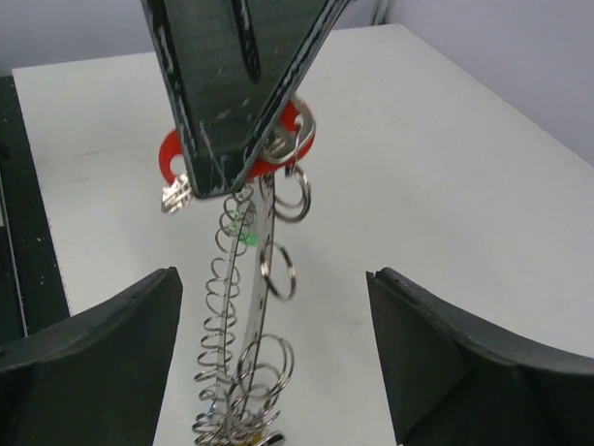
Looking through the camera, the spot at pixel (x=220, y=66) is about 110 mm away.
Looking through the camera, the spot at pixel (x=29, y=15) is about 572 mm away.
Looking through the camera, the spot at pixel (x=242, y=124) is about 115 mm away.
Looking through the camera, the spot at pixel (x=583, y=286) is about 466 mm away.
Looking through the camera, the spot at pixel (x=417, y=365) is about 101 mm away.
